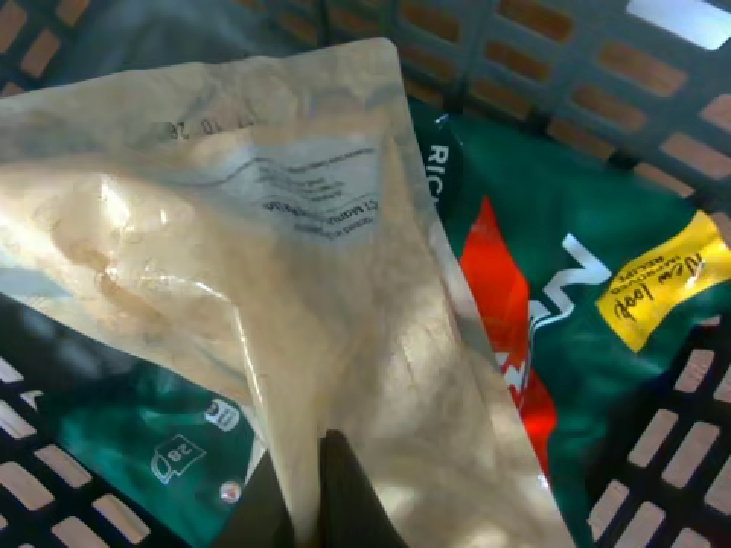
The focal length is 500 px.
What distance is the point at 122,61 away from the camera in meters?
0.281

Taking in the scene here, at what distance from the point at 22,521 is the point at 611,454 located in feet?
0.782

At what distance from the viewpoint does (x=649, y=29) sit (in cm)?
14.6

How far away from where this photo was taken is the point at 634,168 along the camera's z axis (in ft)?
0.650

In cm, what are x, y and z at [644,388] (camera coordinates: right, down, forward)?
(11.4, 4.7, 21.6)

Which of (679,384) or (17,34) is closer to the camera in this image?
(679,384)

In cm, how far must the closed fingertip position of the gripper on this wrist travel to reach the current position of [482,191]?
13.3

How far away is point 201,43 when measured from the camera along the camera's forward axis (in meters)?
0.279

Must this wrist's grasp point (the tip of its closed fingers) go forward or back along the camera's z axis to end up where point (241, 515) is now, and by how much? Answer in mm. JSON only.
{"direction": "back", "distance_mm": 33}

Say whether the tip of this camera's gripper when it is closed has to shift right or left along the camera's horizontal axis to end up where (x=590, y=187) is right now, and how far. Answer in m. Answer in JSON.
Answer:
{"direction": "right", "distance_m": 0.091}

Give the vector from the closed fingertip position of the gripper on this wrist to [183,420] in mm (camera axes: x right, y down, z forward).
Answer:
(-66, 27, 106)

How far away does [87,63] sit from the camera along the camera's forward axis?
0.279 metres

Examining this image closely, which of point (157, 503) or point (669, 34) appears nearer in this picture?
point (669, 34)

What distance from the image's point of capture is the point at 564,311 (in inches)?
7.66

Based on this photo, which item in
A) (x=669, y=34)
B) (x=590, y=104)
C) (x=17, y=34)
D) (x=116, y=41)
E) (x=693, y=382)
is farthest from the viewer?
(x=116, y=41)

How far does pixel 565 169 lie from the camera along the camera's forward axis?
0.629ft

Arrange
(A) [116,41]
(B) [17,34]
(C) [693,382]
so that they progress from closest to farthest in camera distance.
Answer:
(C) [693,382]
(B) [17,34]
(A) [116,41]

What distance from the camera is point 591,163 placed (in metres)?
0.195

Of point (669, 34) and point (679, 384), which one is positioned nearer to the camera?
point (669, 34)

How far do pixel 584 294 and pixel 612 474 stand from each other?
8.4cm

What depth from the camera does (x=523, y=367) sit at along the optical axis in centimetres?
19.2

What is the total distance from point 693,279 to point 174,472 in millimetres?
212

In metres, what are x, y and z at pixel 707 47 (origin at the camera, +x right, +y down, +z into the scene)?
(0.091, -0.061, 0.142)

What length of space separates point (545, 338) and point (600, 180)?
6.2 centimetres

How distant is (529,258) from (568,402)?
0.065 m

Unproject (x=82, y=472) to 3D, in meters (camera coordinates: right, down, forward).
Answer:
(-0.125, 0.088, 0.206)
